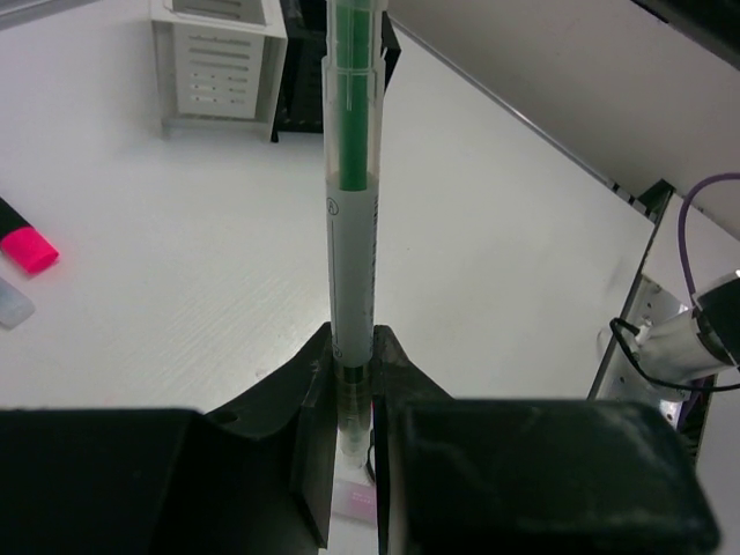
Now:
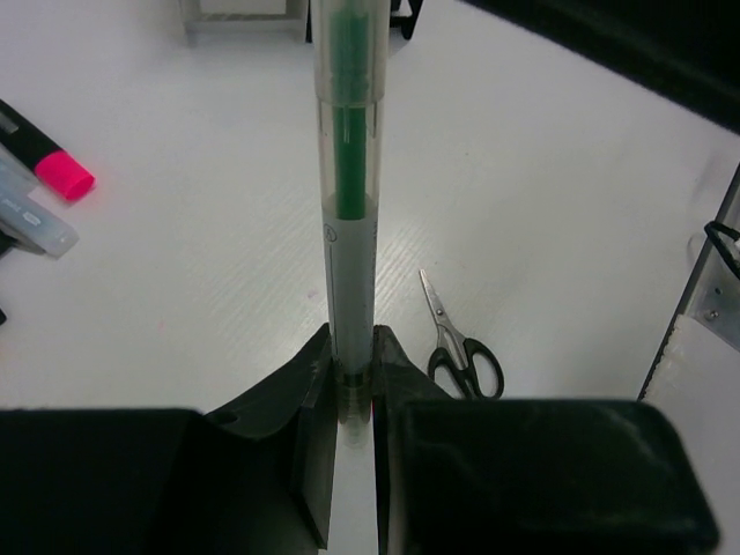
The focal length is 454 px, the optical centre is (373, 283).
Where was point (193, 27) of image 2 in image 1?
[168, 122]
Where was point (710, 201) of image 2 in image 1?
[617, 298]
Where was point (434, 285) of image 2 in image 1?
hidden
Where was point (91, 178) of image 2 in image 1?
[56, 253]
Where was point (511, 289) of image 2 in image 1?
[444, 372]
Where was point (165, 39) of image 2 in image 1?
[141, 131]
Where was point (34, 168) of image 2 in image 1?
[0, 242]
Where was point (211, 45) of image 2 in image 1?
[183, 138]
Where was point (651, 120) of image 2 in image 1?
[567, 226]
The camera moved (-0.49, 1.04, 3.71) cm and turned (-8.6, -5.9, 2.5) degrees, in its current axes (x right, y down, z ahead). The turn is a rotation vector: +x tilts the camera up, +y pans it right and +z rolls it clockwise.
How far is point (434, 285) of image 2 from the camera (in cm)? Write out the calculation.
Same point in image 1: hidden, so can't triangulate
Depth ≈ 36.9 cm
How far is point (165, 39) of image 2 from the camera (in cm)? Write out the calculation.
Same point in image 1: (141, 131)
Lens distortion: small
Without the rotation = (141, 131) rotated by (8.6, 5.9, -2.5) degrees = (177, 70)
Disparity in y = 70 − 39 = 31 px
Pixels from centre = 70 − 283 = -213 px
Depth = (focal length × move down − pixels from centre × move ahead) / disparity = (454 × 1.04 − (-213) × 3.71) / 31 = (472.16 − (-790.23)) / 31 = 1262.39 / 31 = 40.7 cm
